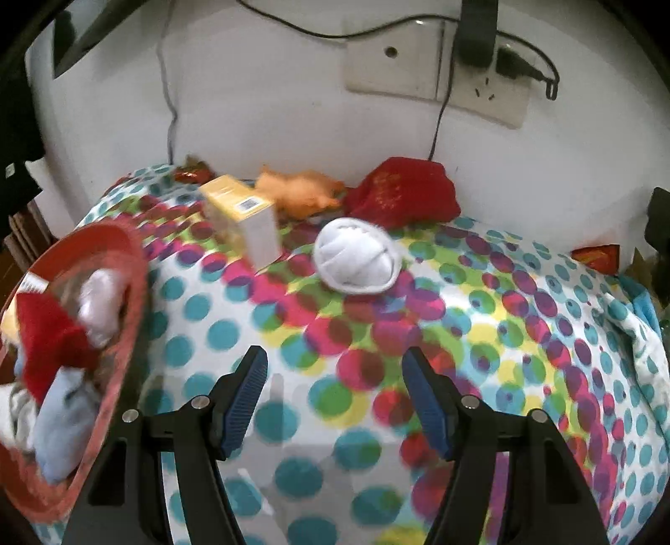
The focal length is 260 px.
Which is closer: the surface at x=170, y=296, the surface at x=398, y=398?
A: the surface at x=398, y=398
B: the surface at x=170, y=296

A: the surface at x=398, y=398

Which one is more distant from the lens: the surface at x=146, y=240 or the surface at x=319, y=269?
A: the surface at x=319, y=269
B: the surface at x=146, y=240

B: the surface at x=146, y=240

Verify: the surface at x=291, y=310 has smaller depth from the camera than the surface at x=225, y=353.
A: Yes
B: No

B: No

Distance, the surface at x=152, y=362 to the surface at x=398, y=398?
A: 161 millimetres
B: 39 millimetres
C: 79 millimetres
D: 19 millimetres

A: 161 millimetres

Does the surface at x=152, y=362 fall at a range of less than 300 millimetres from the camera?
A: Yes
B: No

A: Yes

Estimate, in the real 3D scene, the distance from the surface at x=225, y=353 to the surface at x=170, y=296.
A: 123 millimetres
B: 76 millimetres

B: 76 millimetres

